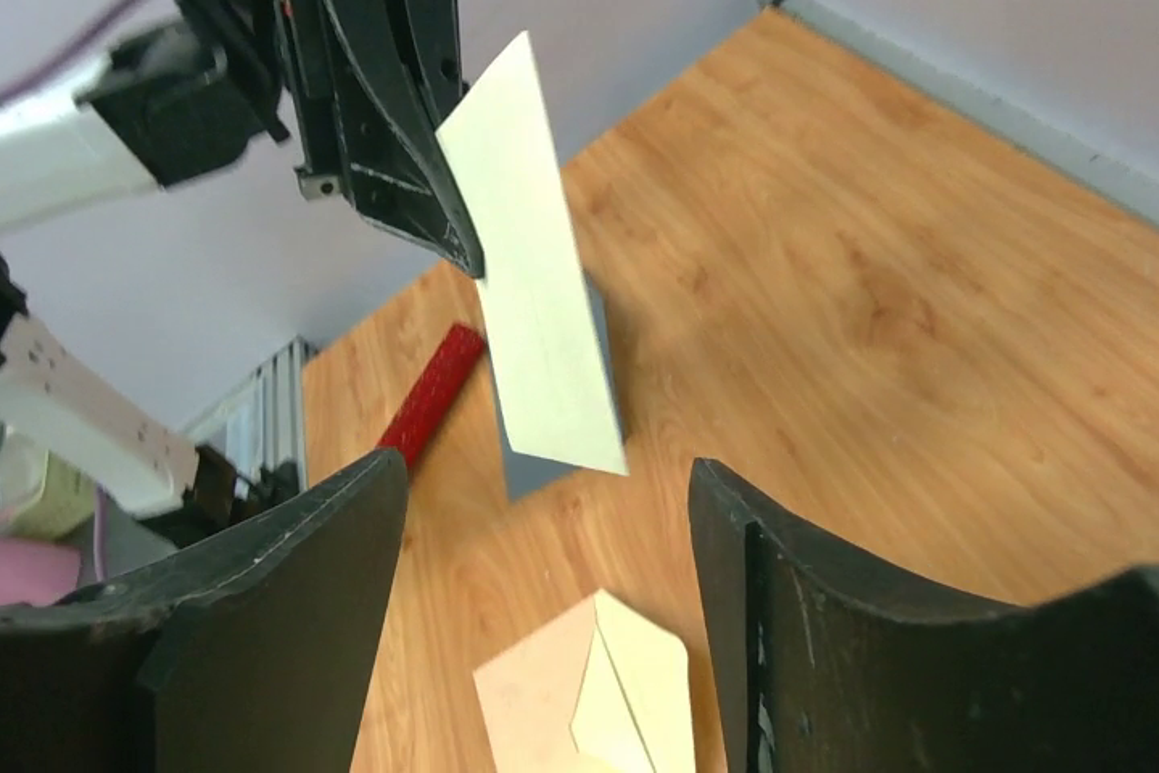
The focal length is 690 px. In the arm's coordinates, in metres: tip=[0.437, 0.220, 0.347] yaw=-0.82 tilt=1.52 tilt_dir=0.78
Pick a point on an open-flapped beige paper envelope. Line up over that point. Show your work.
Open-flapped beige paper envelope: at (581, 691)
Spot straight below the gripper: (839, 727)
Error right in the image ≈ -0.165 m
Error up in the image ≈ 0.036 m
Image right, in the arm's axes = (cos(yaw), sin(yaw)) = (cos(-0.82), sin(-0.82)) = (0.682, -0.731)
Image up, in the arm's axes = (-sin(yaw), cos(yaw)) = (0.731, 0.682)
Move = error right × image right + error up × image up = -0.165 × (0.682, -0.731) + 0.036 × (0.731, 0.682) = (-0.086, 0.145) m
New position = tip + move = (0.437, 0.220) + (-0.086, 0.145) = (0.351, 0.365) m
Length of the move = √((-0.086)² + 0.145²) = 0.169 m
Lined up to begin with (within 0.02 m)? 0.169 ≥ 0.02, so no
